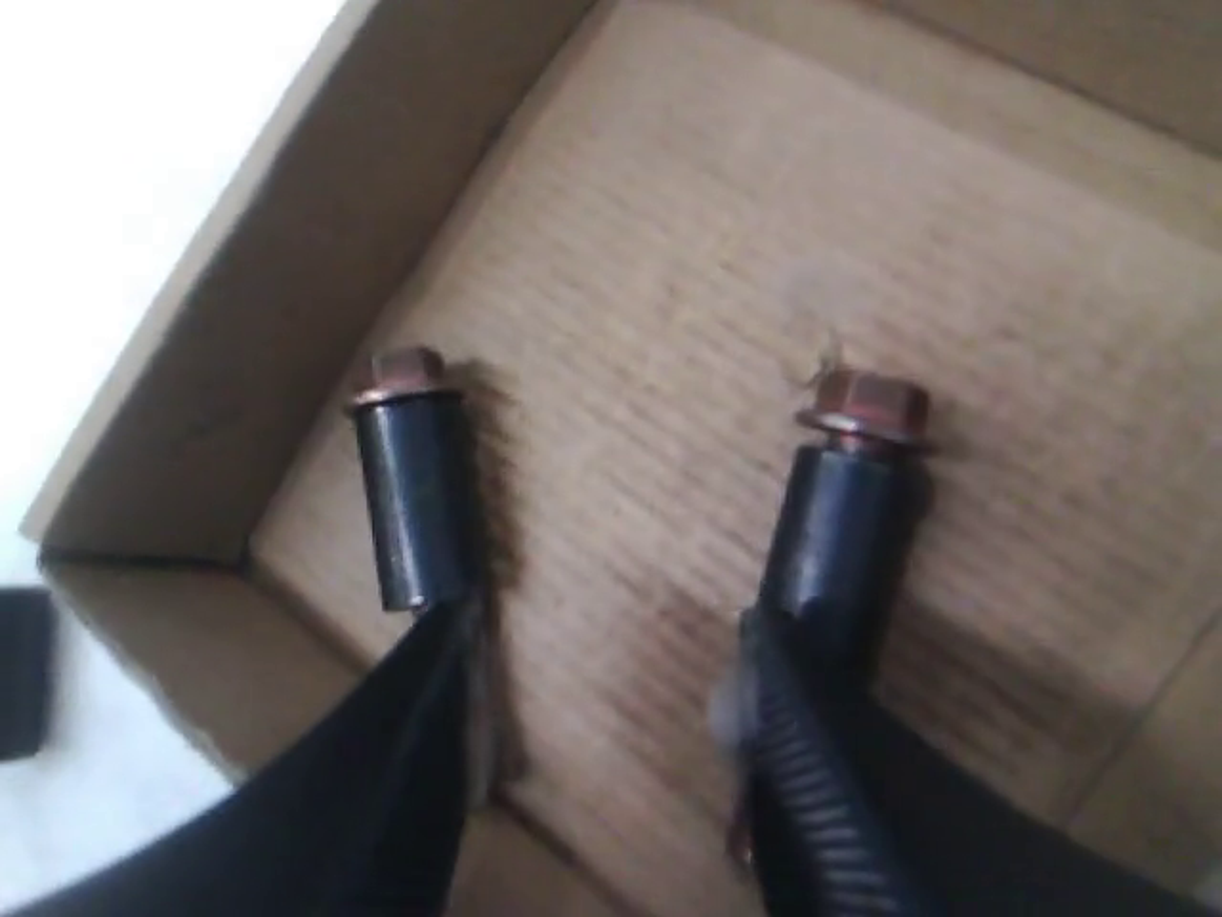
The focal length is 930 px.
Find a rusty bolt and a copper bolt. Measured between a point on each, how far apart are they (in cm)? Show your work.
Rusty bolt: at (871, 405), depth ~ 13.7 cm
Copper bolt: at (409, 371), depth ~ 15.7 cm
Offset in the image plane ~ 7.2 cm
Depth offset = 15.7 - 13.7 = 2.0 cm
Distance = sqrt(offset in the image plane**2 + depth offset**2) = sqrt(7.2**2 + 2.0**2) = 7.5 cm
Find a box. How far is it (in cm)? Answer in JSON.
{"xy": [631, 205], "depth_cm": 16.5}
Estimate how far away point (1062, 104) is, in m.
0.136
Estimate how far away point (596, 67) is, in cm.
17.2
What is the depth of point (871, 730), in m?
0.087
